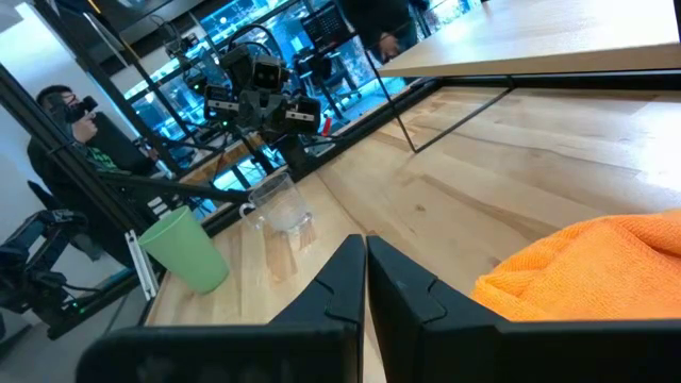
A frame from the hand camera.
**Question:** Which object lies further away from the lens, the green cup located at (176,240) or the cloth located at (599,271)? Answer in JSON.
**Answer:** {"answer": "green cup"}

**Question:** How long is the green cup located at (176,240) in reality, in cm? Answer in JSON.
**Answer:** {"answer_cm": 14}

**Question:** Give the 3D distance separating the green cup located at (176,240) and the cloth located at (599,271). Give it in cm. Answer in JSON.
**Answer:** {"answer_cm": 48}

